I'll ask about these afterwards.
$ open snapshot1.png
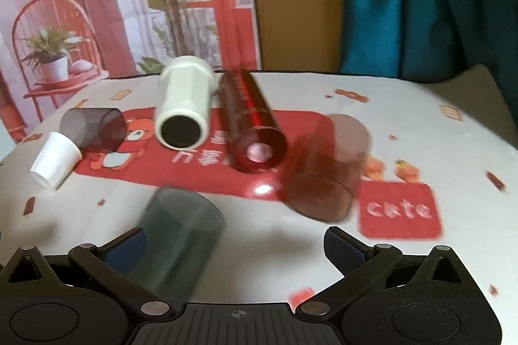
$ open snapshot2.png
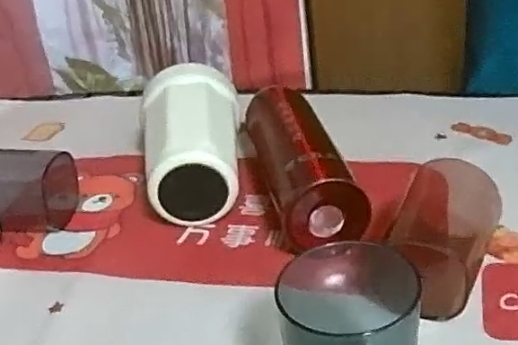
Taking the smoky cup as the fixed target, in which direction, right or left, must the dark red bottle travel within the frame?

left

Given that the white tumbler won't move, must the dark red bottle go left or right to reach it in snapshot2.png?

left

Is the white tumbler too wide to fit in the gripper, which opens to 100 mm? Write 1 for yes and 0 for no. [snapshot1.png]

0

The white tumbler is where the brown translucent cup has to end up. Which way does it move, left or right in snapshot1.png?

left

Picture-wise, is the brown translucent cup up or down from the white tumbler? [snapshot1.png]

down

